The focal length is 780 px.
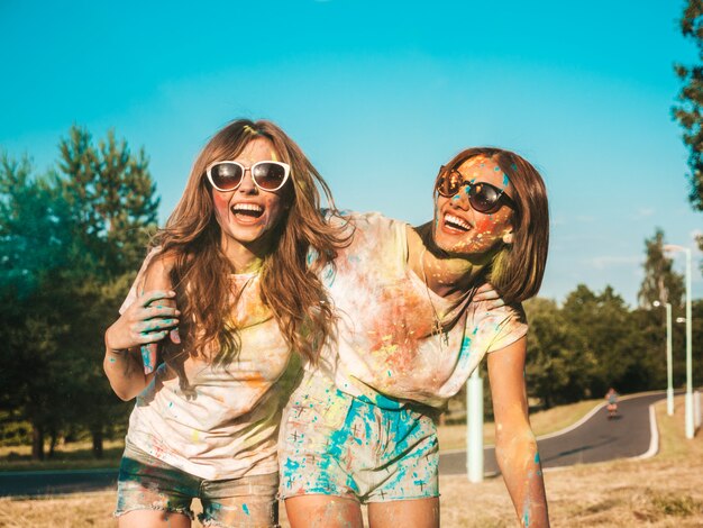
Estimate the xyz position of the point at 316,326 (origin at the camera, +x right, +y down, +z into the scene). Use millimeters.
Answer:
(-143, 253, 3145)

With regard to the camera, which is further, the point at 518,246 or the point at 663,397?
the point at 663,397

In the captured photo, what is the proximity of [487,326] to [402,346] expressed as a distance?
379 mm

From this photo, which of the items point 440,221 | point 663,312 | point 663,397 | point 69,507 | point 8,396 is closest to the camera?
point 440,221

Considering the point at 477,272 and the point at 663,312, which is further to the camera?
the point at 663,312

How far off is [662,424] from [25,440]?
26.8 m

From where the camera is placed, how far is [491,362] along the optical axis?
3242mm

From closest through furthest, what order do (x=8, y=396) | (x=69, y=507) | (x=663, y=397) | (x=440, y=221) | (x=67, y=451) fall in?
(x=440, y=221) < (x=69, y=507) < (x=8, y=396) < (x=67, y=451) < (x=663, y=397)

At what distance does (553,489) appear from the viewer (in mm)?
11180

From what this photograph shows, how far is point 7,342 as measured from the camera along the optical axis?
21859 mm

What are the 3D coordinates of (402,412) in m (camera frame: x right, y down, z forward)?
(0.21, 0.61, 3.17)

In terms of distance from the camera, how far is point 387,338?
3.14 meters

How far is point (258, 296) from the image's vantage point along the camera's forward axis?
10.6 ft

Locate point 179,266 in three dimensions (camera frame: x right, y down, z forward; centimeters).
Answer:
(-71, 1, 318)

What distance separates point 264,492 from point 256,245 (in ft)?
3.43

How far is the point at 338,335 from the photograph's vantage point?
3.16m

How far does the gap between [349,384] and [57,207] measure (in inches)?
987

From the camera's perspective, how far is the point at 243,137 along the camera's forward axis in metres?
3.28

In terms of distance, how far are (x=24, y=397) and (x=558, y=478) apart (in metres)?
16.1

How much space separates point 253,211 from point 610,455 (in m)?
22.6

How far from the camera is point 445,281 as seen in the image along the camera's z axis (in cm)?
316

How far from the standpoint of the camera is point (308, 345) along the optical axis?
311 centimetres
